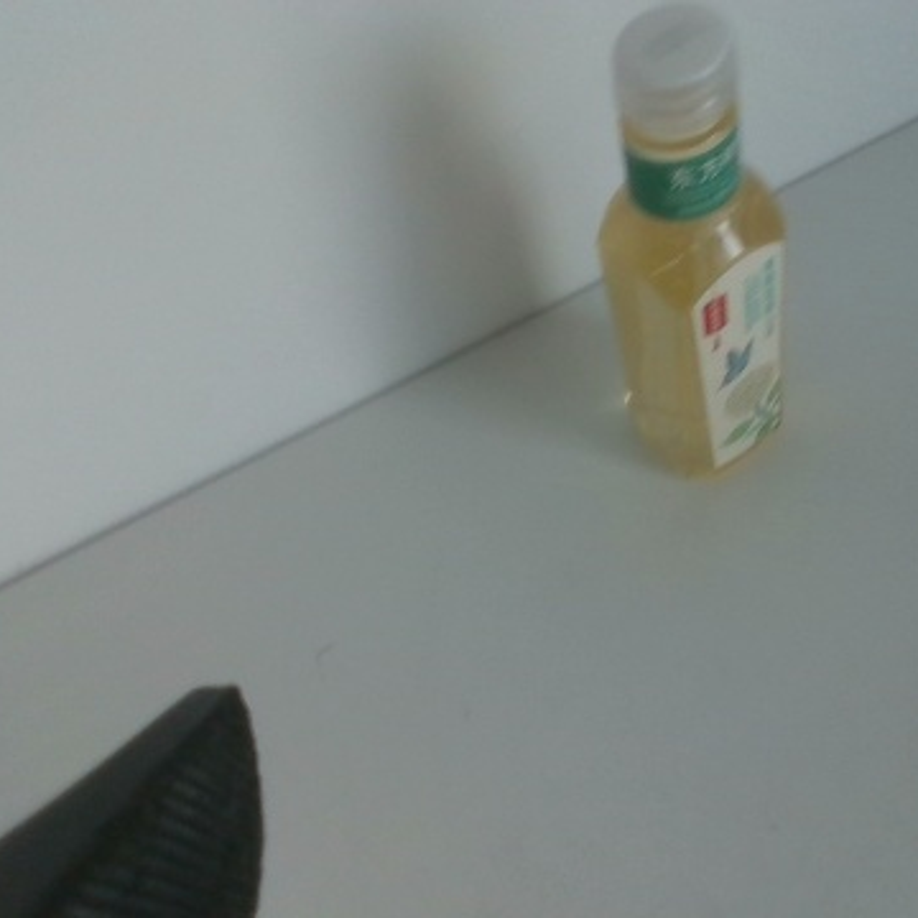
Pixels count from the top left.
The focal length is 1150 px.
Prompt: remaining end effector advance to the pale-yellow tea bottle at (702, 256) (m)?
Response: 0.302

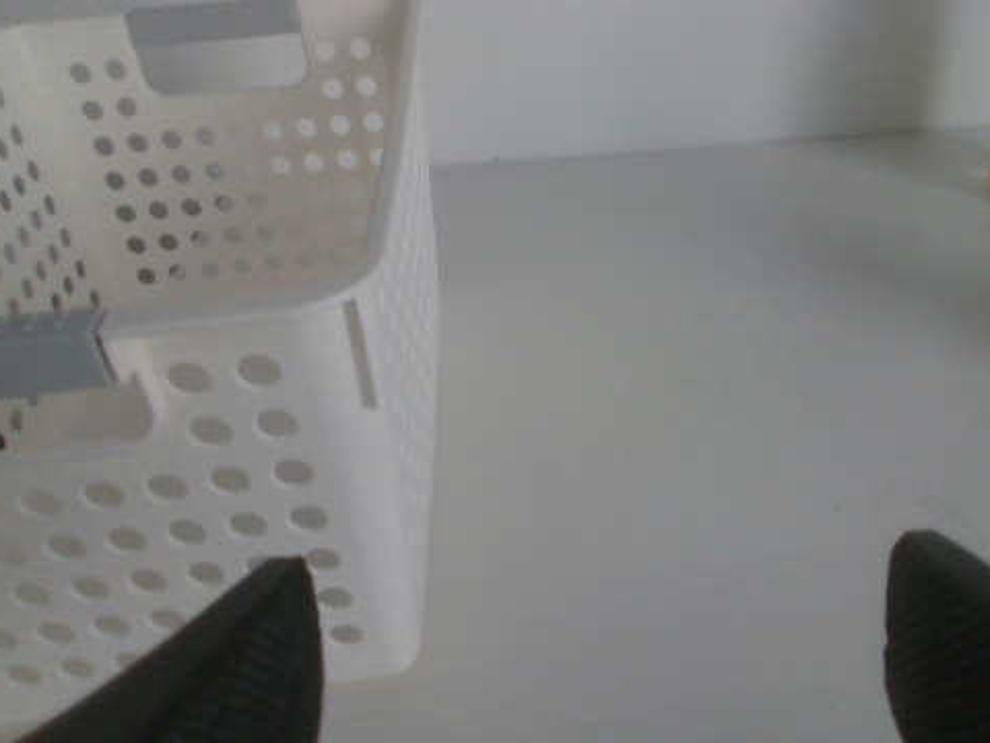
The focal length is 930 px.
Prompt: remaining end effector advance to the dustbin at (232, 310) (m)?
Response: 0.085

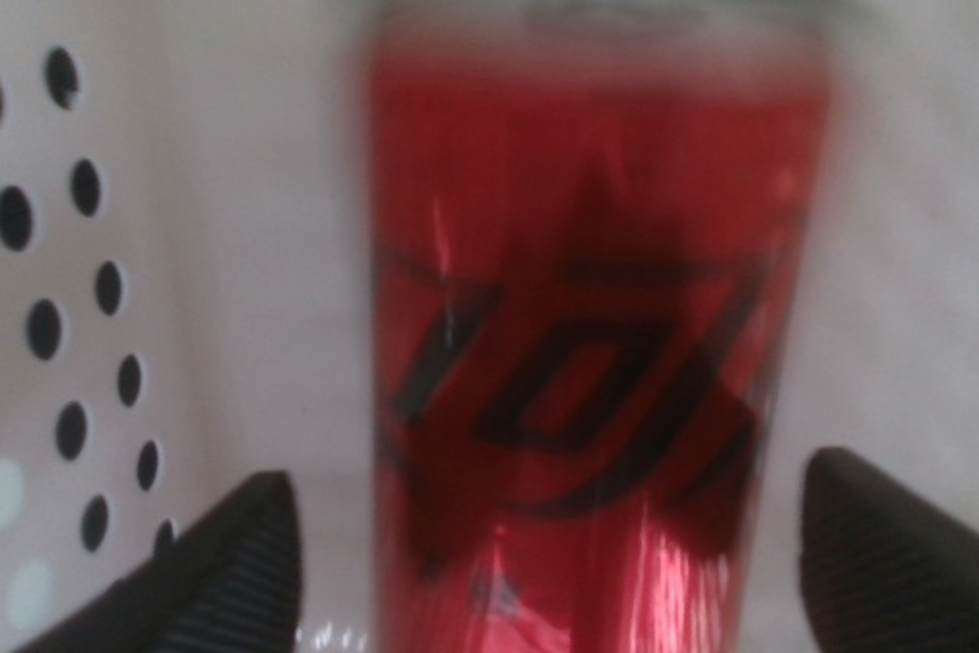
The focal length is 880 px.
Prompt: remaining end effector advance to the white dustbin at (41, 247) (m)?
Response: 0.025

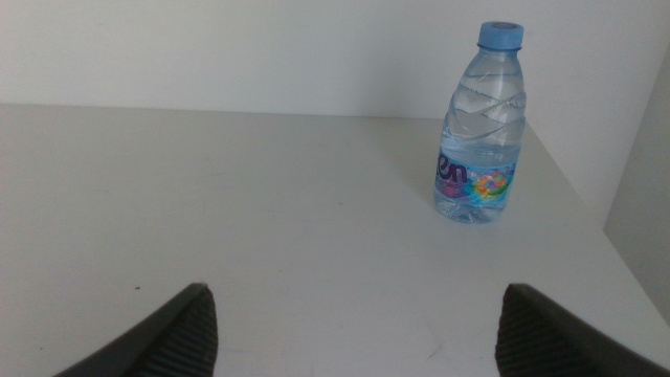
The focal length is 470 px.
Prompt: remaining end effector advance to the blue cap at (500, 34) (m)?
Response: 0.262

